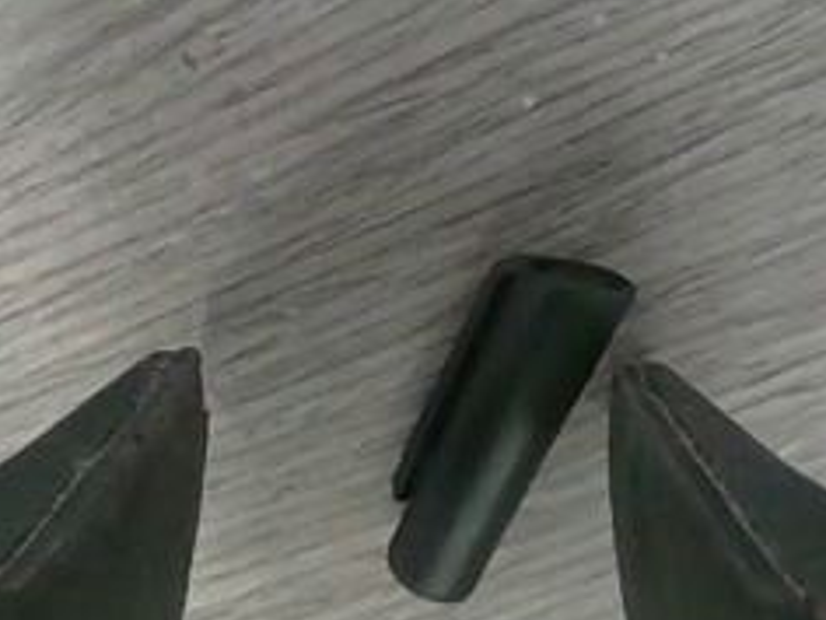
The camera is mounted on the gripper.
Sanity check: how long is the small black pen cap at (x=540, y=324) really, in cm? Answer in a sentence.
End to end, the small black pen cap at (x=540, y=324) spans about 4 cm.
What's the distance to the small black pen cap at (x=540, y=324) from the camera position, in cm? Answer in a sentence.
The small black pen cap at (x=540, y=324) is at a depth of 14 cm.
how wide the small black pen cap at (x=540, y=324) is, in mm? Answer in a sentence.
Edge to edge, the small black pen cap at (x=540, y=324) spans 14 mm.
